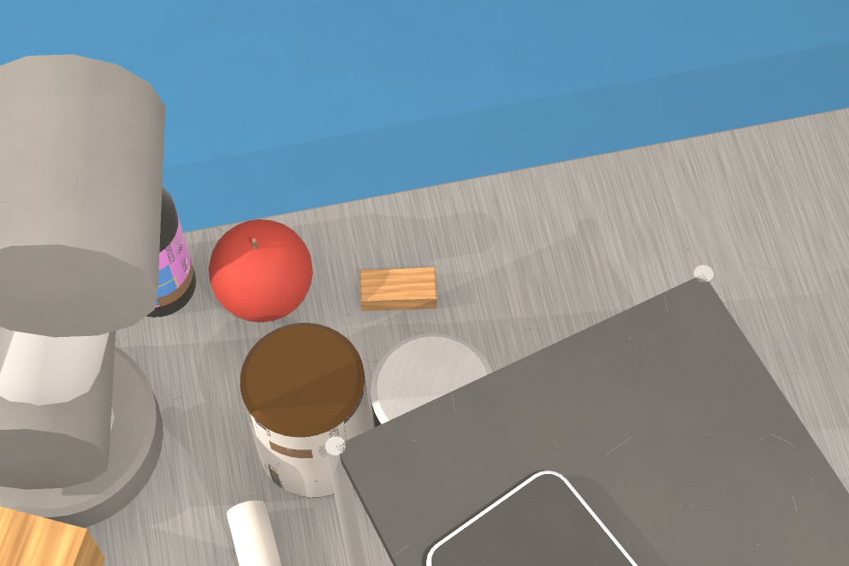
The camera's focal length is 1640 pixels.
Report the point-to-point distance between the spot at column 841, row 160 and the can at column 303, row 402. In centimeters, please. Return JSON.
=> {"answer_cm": 44.4}
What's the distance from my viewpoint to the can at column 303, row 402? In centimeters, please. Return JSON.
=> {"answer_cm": 95.9}
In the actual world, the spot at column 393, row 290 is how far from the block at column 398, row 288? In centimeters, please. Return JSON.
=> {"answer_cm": 0.3}
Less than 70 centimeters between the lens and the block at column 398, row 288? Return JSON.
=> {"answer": false}
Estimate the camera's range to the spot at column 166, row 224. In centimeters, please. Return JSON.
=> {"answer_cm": 103.0}
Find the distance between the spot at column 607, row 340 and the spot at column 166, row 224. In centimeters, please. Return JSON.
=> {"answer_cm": 37.3}
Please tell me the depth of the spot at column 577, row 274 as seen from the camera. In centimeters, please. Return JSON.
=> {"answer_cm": 111.9}
